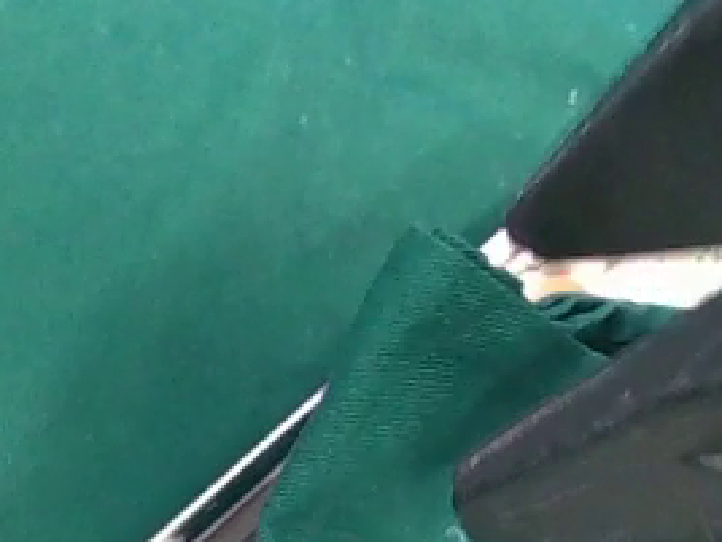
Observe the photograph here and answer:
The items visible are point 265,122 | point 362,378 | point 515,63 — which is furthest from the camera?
point 515,63

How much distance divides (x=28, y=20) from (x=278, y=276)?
0.225 feet

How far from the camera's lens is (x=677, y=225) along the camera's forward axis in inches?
5.99

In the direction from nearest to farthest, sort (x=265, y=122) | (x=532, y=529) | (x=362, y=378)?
(x=532, y=529)
(x=362, y=378)
(x=265, y=122)

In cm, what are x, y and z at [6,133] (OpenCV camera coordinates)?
(-6.6, -2.5, 20.0)

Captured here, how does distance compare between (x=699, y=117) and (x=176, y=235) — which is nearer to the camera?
(x=699, y=117)

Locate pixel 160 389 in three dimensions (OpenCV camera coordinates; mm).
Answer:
(-39, 23, 200)

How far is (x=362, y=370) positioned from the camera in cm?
14.9

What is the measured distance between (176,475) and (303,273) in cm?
5.1

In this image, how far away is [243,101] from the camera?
0.23 meters

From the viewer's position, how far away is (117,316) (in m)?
0.20

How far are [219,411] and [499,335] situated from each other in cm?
7.7

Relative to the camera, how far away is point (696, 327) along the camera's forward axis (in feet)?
0.32

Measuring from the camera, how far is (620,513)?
0.11 m

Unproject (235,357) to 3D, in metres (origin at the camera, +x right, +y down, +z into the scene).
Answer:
(-0.025, 0.018, 0.210)

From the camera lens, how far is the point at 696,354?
0.10m

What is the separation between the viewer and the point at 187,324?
0.21 m

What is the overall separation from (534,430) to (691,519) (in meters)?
0.02

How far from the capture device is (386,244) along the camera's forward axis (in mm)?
235

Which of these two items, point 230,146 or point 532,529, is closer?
point 532,529

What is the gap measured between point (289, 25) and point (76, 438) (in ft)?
0.34

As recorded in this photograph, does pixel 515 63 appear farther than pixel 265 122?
Yes

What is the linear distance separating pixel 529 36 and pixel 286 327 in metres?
0.10
